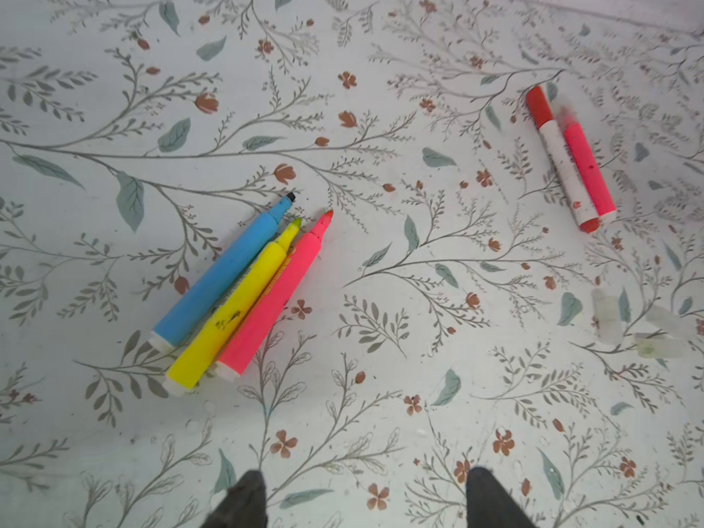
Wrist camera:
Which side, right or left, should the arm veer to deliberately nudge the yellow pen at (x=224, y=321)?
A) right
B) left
B
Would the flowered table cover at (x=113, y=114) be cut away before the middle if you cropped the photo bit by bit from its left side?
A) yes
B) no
A
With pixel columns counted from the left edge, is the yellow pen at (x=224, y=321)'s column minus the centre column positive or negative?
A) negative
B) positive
A
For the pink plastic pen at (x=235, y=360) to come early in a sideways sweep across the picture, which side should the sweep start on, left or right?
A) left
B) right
A
